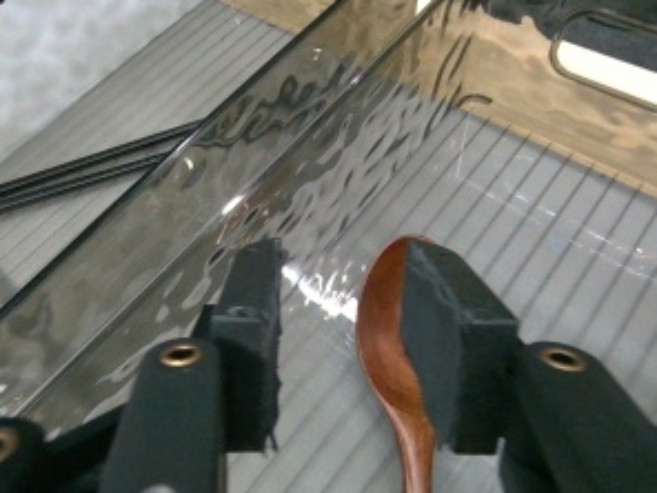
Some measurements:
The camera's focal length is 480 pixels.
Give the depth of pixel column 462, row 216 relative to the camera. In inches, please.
Maybe 8.4 in.
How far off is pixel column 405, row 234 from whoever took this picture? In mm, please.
It's 212 mm away.
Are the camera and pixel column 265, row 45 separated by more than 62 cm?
No.
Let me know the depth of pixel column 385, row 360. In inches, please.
Roughly 6.8 in from the viewpoint.
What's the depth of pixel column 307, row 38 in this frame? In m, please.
It's about 0.167 m away.
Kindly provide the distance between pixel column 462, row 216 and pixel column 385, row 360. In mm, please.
Around 77 mm.
